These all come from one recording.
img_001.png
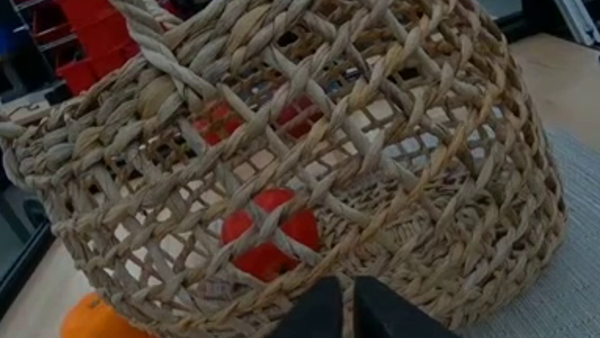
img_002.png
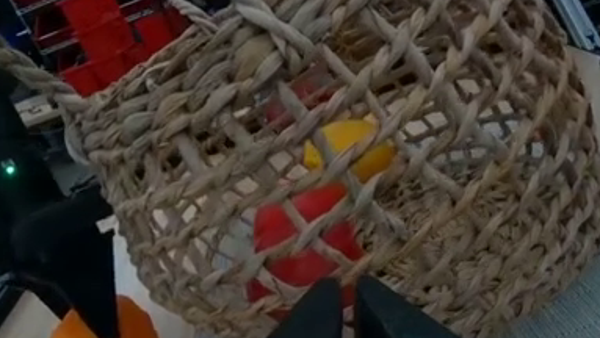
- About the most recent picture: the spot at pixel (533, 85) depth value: 21.5 cm
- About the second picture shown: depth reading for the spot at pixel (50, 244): 30.0 cm
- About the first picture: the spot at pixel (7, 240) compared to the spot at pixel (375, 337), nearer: the spot at pixel (375, 337)
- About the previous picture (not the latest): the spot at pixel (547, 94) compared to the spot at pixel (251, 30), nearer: the spot at pixel (251, 30)
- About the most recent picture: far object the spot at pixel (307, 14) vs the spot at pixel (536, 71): the spot at pixel (536, 71)
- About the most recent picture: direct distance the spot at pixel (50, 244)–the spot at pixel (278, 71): 20.3 cm
